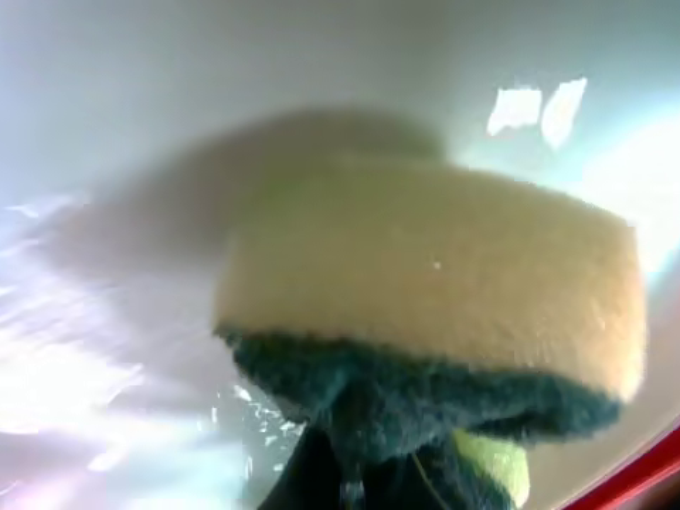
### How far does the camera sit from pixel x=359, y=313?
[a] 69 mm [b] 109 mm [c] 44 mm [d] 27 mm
a

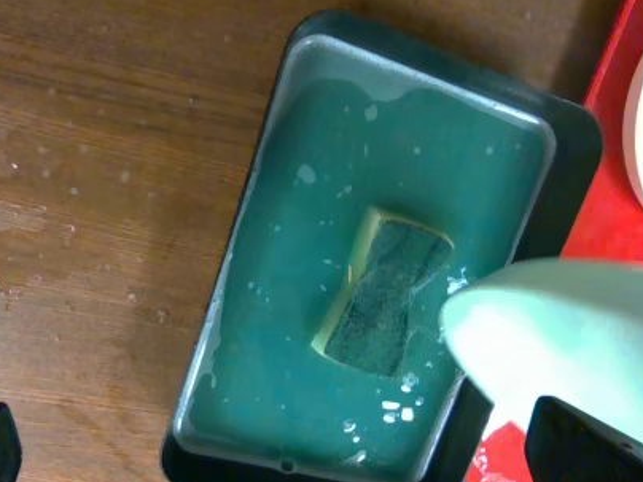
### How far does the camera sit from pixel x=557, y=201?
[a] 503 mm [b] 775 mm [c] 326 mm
c

